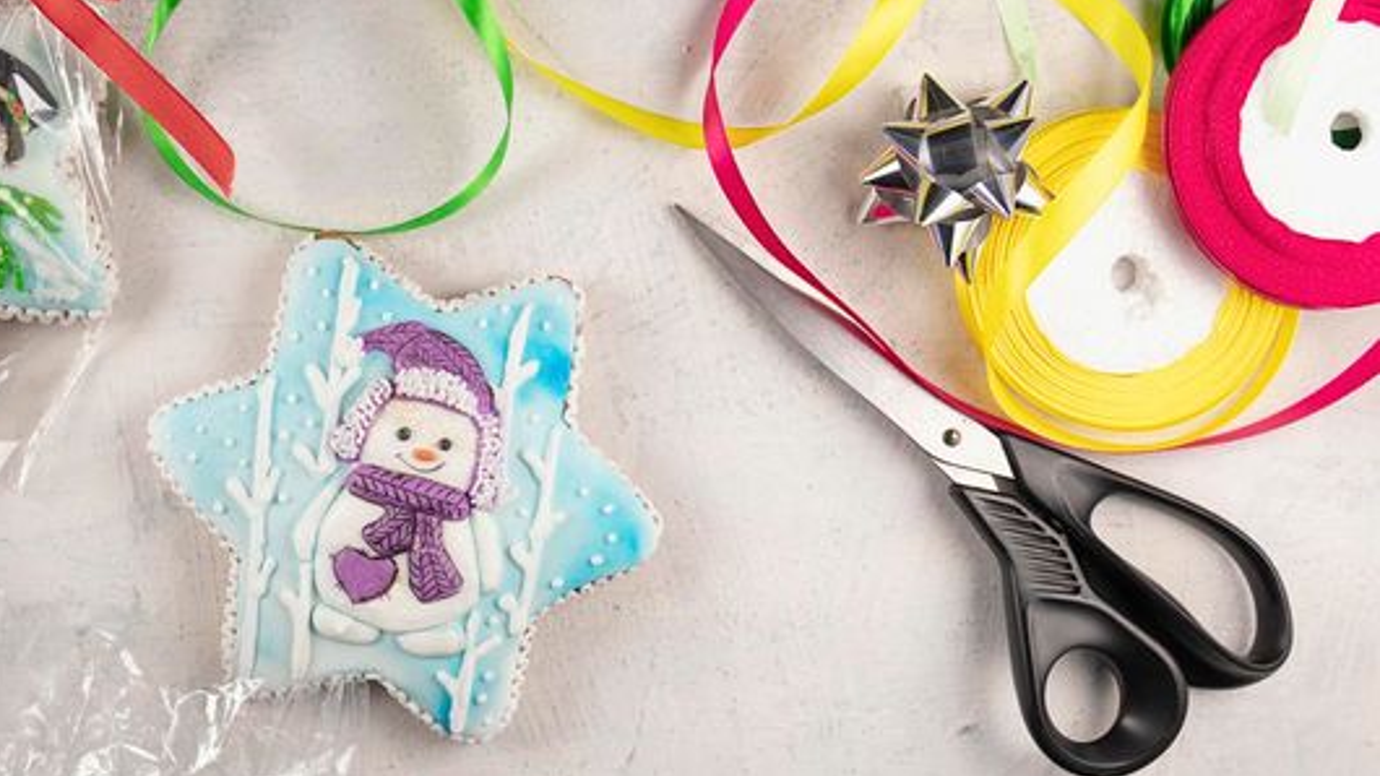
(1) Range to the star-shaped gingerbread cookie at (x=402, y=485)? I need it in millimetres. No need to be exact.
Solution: approximately 617 mm
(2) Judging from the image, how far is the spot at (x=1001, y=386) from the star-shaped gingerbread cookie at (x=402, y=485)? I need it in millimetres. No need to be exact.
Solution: approximately 158 mm
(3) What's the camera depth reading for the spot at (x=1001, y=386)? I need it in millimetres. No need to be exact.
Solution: approximately 638 mm
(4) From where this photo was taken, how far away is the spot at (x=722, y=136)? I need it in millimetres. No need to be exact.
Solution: approximately 622 mm
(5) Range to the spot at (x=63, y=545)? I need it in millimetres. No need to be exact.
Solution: approximately 648 mm
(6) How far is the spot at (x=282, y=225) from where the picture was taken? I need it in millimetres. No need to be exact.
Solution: approximately 638 mm
